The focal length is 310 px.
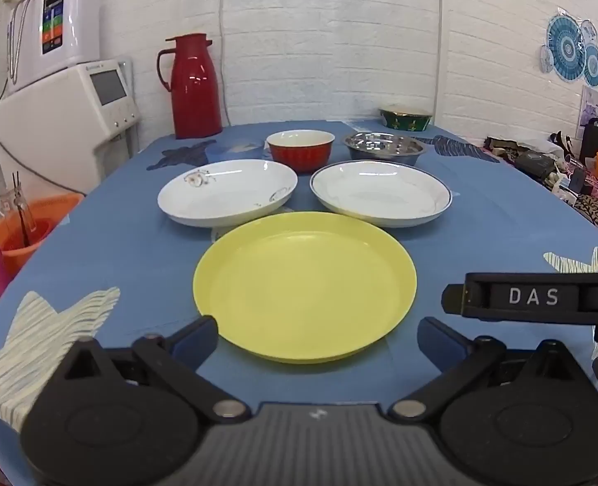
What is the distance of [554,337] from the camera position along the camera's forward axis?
0.183 m

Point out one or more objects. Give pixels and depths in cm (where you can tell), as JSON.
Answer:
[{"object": "yellow plate", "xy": [305, 286], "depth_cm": 25.6}, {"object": "white floral plate", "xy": [227, 191], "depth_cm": 41.9}, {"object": "white blue-rimmed plate", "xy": [380, 193], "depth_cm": 39.8}, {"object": "red thermos", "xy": [194, 88], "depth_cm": 69.9}, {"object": "green patterned bowl", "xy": [405, 117], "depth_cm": 74.4}, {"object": "orange bucket", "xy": [27, 234]}]

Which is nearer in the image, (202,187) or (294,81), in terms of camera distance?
(202,187)

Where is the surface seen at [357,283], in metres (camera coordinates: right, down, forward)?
(0.049, 0.034, 0.255)

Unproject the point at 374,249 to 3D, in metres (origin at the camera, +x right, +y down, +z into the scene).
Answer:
(0.072, 0.006, 0.288)

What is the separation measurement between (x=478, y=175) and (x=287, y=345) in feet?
1.561

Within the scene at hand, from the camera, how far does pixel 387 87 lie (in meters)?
0.841

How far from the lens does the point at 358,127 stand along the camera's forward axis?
80.2 cm

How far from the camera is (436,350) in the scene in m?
0.110

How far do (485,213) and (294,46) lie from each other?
712mm

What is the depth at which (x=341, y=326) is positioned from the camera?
0.216 meters

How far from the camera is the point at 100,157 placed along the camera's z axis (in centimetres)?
66.8

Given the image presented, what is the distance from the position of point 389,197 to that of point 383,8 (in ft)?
2.389

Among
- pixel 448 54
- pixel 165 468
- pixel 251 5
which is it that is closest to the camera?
pixel 165 468

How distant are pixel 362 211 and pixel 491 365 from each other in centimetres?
29.9

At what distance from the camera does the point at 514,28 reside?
702 millimetres

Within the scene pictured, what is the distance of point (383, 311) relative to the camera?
8.87 inches

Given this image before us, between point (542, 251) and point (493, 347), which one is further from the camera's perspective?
point (542, 251)
